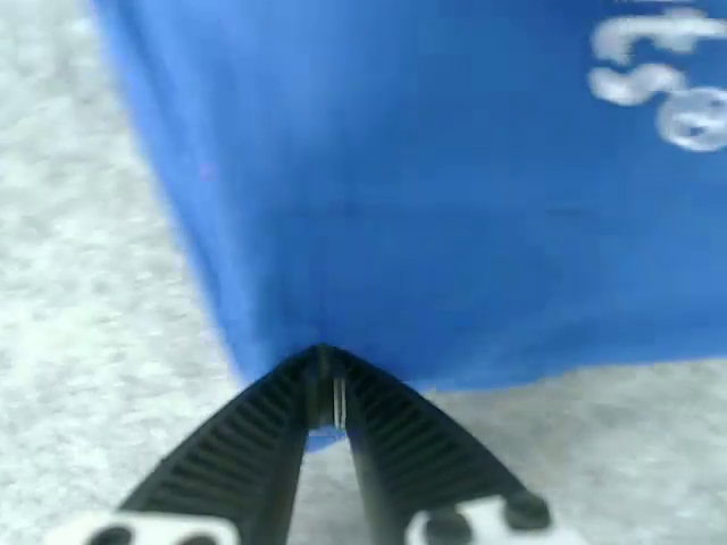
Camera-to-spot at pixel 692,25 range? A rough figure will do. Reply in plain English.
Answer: From the lens, the spot at pixel 692,25 is about 11 centimetres away.
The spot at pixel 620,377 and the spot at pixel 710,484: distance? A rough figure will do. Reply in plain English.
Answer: Measured in 3D, the distance from the spot at pixel 620,377 to the spot at pixel 710,484 is 6 centimetres.
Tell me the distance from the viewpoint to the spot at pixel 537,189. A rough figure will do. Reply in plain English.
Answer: In this image, the depth of the spot at pixel 537,189 is roughly 12 centimetres.
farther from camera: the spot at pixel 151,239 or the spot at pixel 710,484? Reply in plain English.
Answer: Given the spot at pixel 151,239 and the spot at pixel 710,484, the farther one from the lens is the spot at pixel 710,484.
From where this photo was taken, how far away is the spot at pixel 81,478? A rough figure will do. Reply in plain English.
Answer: The z-distance from the camera to the spot at pixel 81,478 is 17 centimetres.
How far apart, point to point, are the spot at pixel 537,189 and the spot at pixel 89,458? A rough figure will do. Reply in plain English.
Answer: The segment joining the spot at pixel 537,189 and the spot at pixel 89,458 has a length of 16 centimetres.
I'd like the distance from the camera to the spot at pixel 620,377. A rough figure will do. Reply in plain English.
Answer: From where the picture was taken, the spot at pixel 620,377 is about 15 centimetres away.
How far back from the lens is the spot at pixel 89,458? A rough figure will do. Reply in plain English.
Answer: Measured from the camera, the spot at pixel 89,458 is 16 centimetres away.
